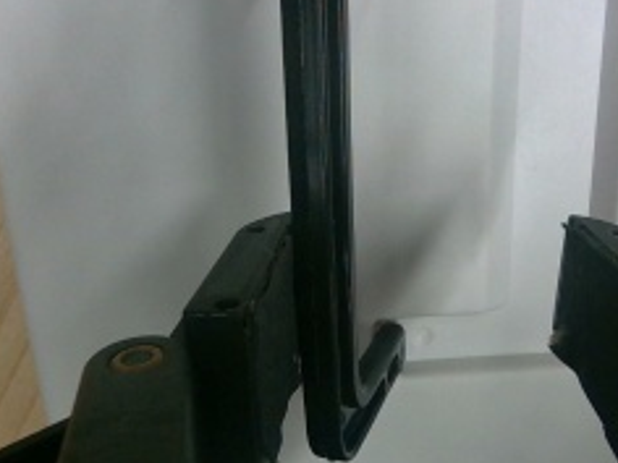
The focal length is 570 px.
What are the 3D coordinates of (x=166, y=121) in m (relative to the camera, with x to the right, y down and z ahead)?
(-0.032, -0.025, 0.133)

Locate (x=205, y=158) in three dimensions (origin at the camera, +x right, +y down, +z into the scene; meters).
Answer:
(-0.023, -0.017, 0.135)

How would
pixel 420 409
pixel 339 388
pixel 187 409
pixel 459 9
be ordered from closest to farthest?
pixel 187 409
pixel 339 388
pixel 459 9
pixel 420 409

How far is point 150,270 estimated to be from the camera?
0.465 feet

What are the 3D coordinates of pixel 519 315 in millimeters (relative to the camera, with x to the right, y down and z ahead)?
(54, 22, 141)

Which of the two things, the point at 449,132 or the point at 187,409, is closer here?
the point at 187,409

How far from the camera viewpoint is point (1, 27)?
0.129 m

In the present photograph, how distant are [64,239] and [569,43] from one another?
0.413 ft

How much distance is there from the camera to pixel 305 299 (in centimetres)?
8.8

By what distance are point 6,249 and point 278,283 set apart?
11.4cm

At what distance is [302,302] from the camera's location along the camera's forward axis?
88 millimetres

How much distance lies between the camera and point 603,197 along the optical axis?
0.429 feet

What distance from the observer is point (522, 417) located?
0.144 meters

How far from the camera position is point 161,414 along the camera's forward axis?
6.5cm

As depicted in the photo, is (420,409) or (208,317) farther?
(420,409)

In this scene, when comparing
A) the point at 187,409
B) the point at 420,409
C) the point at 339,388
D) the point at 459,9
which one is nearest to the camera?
the point at 187,409

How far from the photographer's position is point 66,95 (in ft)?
0.435

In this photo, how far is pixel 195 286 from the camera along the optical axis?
0.465 ft

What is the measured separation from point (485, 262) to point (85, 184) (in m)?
0.096

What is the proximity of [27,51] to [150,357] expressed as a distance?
8.7 cm

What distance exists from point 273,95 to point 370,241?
0.135 ft

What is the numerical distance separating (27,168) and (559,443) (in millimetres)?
149
